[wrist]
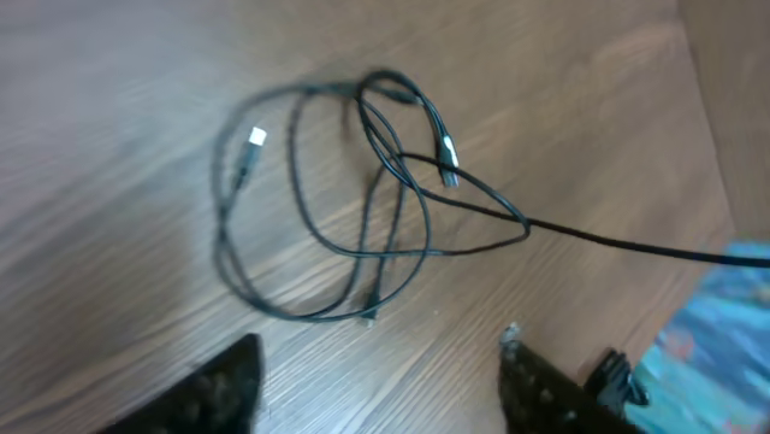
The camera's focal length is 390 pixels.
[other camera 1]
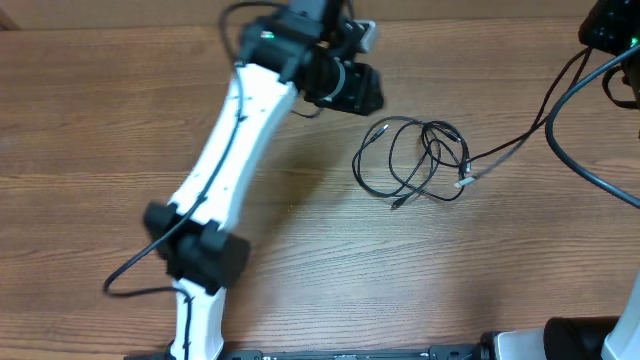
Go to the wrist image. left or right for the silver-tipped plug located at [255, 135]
Left.
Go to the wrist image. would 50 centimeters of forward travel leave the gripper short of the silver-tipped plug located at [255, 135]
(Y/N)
N.
